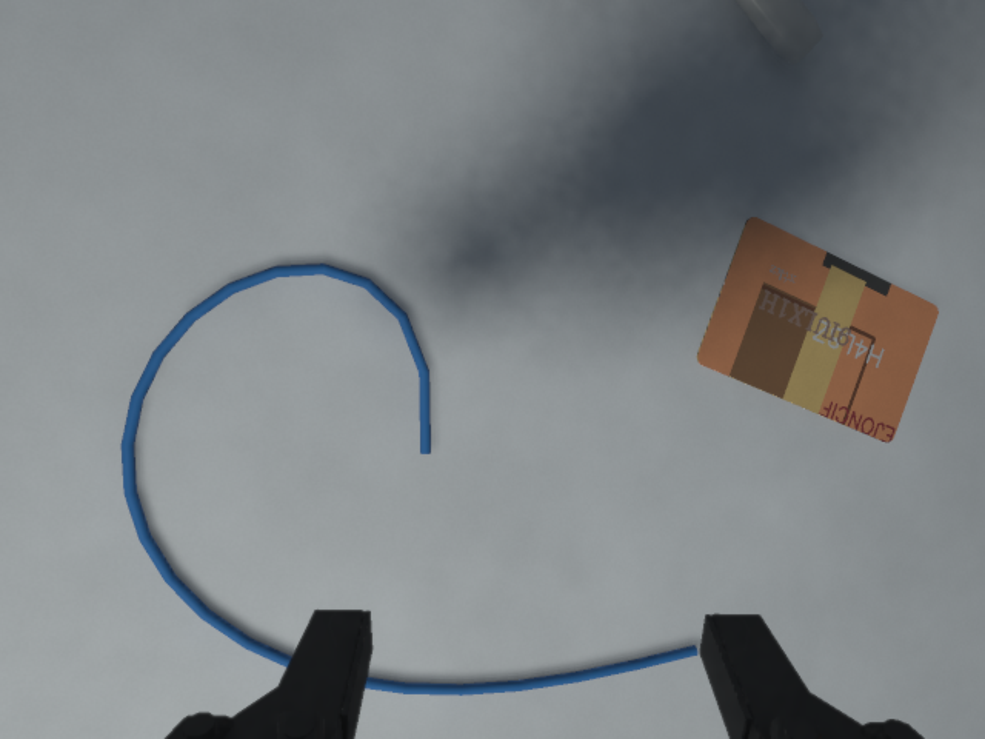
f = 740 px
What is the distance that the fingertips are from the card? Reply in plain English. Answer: That's about 17.1 cm.
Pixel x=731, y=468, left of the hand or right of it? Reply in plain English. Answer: Right, I think.
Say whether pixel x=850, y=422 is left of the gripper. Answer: No
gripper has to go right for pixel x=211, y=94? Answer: No
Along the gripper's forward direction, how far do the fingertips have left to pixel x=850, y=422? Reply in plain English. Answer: Close to 12.6 cm.
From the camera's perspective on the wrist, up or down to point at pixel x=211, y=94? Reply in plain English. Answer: Up, in the image.
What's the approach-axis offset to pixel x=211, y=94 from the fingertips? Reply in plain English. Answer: Roughly 11.1 cm ahead of the tips.
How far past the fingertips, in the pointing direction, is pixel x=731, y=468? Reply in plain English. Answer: That'd be 11.2 cm.
